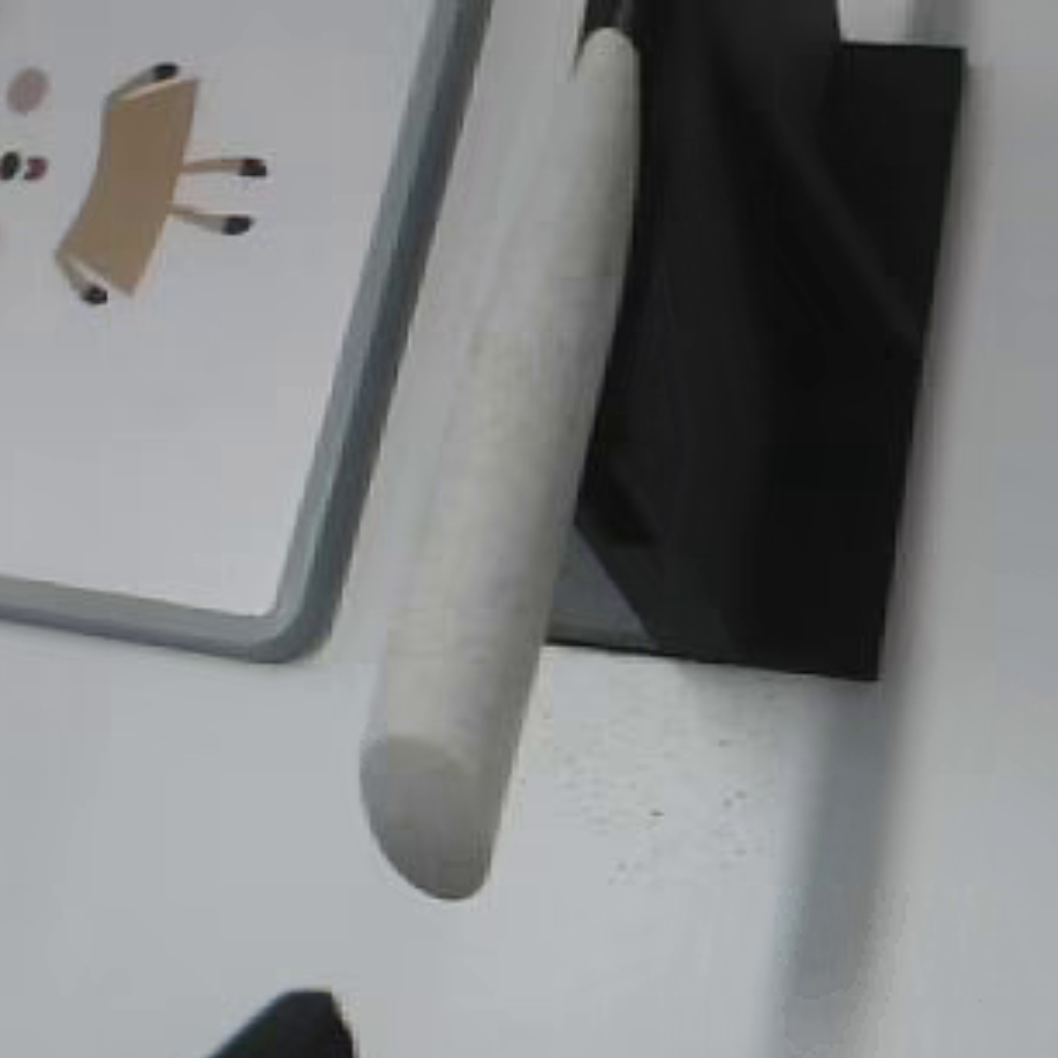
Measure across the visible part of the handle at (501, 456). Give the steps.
Real span: about 1.9 cm
Endpoints: (446, 443), (577, 475)
Apparent span = sqrt((577 - 446)^2 + (475 - 443)^2) = 135 px
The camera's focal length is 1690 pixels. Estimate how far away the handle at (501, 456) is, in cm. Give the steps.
Distance from the camera = focal length * real span / apparent span = 1690 * 1.9 / 135 = 23.8 cm
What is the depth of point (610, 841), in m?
0.377
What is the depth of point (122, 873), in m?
0.390
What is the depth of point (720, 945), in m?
0.369
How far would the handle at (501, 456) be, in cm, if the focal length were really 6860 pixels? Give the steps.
Distance from the camera = focal length * real span / apparent span = 6860 * 1.9 / 135 = 96.5 cm
